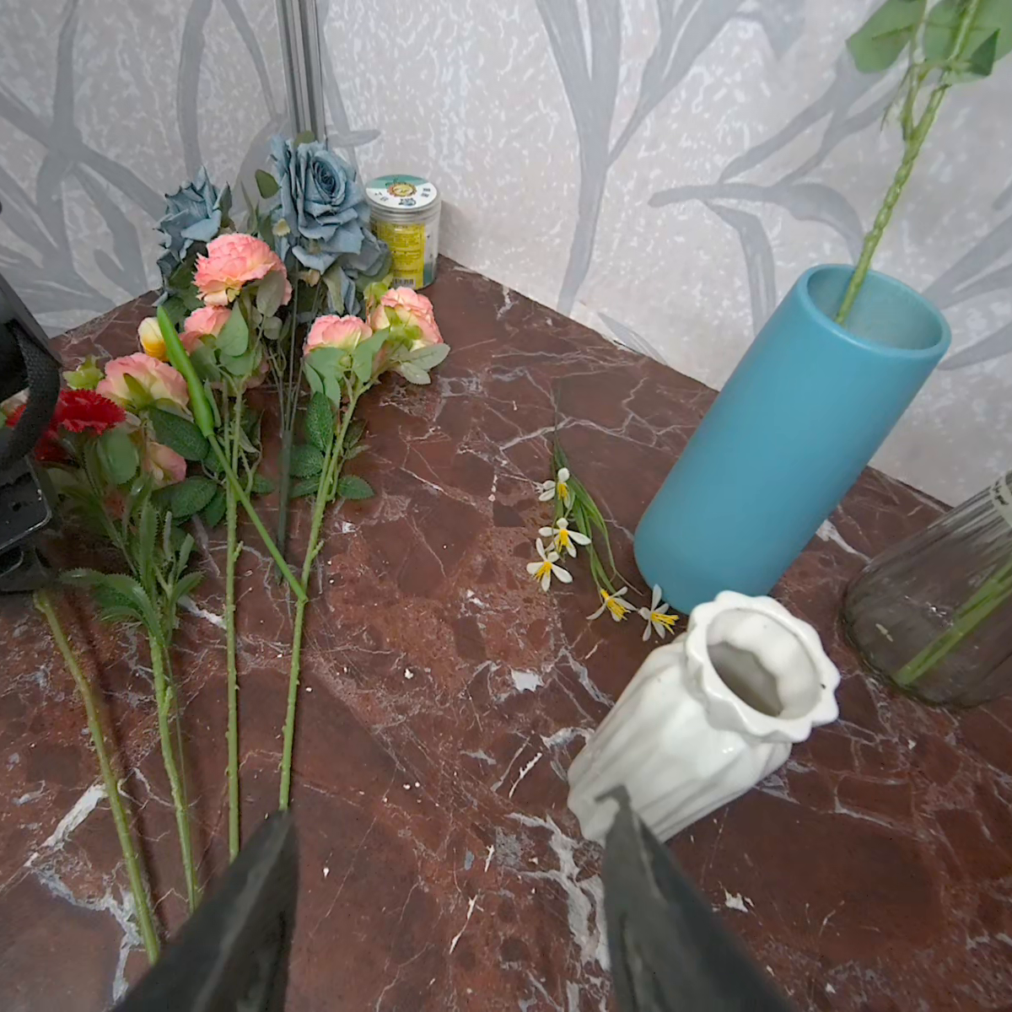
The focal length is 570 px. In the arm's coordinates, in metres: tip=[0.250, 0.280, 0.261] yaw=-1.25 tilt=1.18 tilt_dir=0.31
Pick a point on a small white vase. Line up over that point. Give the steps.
Small white vase: at (728, 693)
Going straight down, the gripper lands at: (436, 973)
Offset right in the image ≈ 0.094 m
Offset up in the image ≈ 0.058 m
Image right, in the arm's axes = (cos(yaw), sin(yaw)) = (cos(-1.25), sin(-1.25)) = (0.315, -0.949)
Image up, in the arm's axes = (-sin(yaw), cos(yaw)) = (0.949, 0.315)
Move = offset right · image right + offset up · image up = 0.094 · (0.315, -0.949) + 0.058 · (0.949, 0.315) = (0.085, -0.071) m
New position = tip + move = (0.250, 0.280) + (0.085, -0.071) = (0.335, 0.209) m
Distance to move = √(0.085² + (-0.071)²) = 0.111 m
Lined up to begin with (within 0.02 m)? 0.111 ≥ 0.02, so no
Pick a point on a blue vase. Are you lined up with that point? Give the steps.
Blue vase: at (823, 384)
Going straight down, the gripper lands at: (436, 973)
Offset right in the image ≈ 0.180 m
Offset up in the image ≈ 0.200 m
Image right, in the arm's axes = (cos(yaw), sin(yaw)) = (cos(-1.25), sin(-1.25)) = (0.315, -0.949)
Image up, in the arm's axes = (-sin(yaw), cos(yaw)) = (0.949, 0.315)
Move = offset right · image right + offset up · image up = 0.180 · (0.315, -0.949) + 0.200 · (0.949, 0.315) = (0.246, -0.108) m
New position = tip + move = (0.250, 0.280) + (0.246, -0.108) = (0.496, 0.172) m
Distance to move = √(0.246² + (-0.108)²) = 0.269 m
Lined up (within 0.02 m)? 0.269 ≥ 0.02, so no
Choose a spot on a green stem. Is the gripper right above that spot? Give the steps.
Green stem: at (81, 683)
Going straight down, the gripper lands at: (436, 973)
Offset right in the image ≈ -0.227 m
Offset up in the image ≈ 0.132 m
Image right, in the arm's axes = (cos(yaw), sin(yaw)) = (cos(-1.25), sin(-1.25)) = (0.315, -0.949)
Image up, in the arm's axes = (-sin(yaw), cos(yaw)) = (0.949, 0.315)
Move = offset right · image right + offset up · image up = -0.227 · (0.315, -0.949) + 0.132 · (0.949, 0.315) = (0.054, 0.257) m
New position = tip + move = (0.250, 0.280) + (0.054, 0.257) = (0.304, 0.537) m
Distance to move = √(0.054² + 0.257²) = 0.263 m
Lined up (within 0.02 m)? 0.263 ≥ 0.02, so no
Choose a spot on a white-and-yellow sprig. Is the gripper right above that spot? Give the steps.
White-and-yellow sprig: at (542, 571)
Going straight down, the gripper lands at: (436, 973)
Offset right in the image ≈ 0.073 m
Offset up in the image ≈ 0.222 m
Image right, in the arm's axes = (cos(yaw), sin(yaw)) = (cos(-1.25), sin(-1.25)) = (0.315, -0.949)
Image up, in the arm's axes = (-sin(yaw), cos(yaw)) = (0.949, 0.315)
Move = offset right · image right + offset up · image up = 0.073 · (0.315, -0.949) + 0.222 · (0.949, 0.315) = (0.234, 0.001) m
New position = tip + move = (0.250, 0.280) + (0.234, 0.001) = (0.484, 0.281) m
Distance to move = √(0.234² + 0.001²) = 0.234 m
Lined up (within 0.02 m)? 0.234 ≥ 0.02, so no
